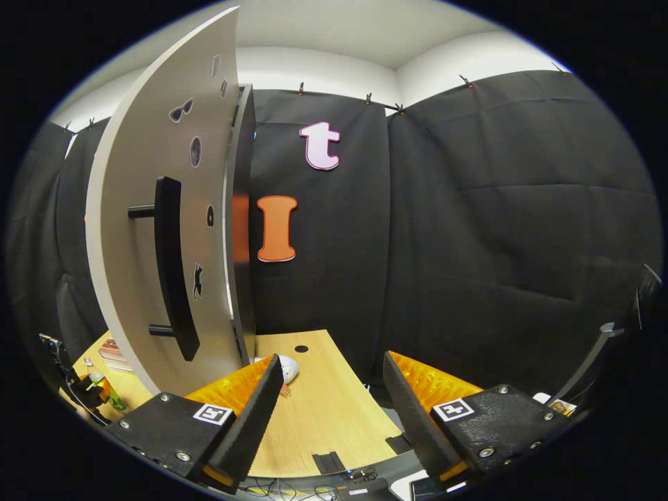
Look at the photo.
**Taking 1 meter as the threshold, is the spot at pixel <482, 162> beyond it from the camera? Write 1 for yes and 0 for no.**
0

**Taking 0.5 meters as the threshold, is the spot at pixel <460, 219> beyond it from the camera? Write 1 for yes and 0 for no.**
1

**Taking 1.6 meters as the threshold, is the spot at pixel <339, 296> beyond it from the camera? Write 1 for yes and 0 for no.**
0

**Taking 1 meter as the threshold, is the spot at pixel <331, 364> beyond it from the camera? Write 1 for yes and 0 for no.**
0

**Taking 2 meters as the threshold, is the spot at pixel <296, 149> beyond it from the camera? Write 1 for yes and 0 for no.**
0

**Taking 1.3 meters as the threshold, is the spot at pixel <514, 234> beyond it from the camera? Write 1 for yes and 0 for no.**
0

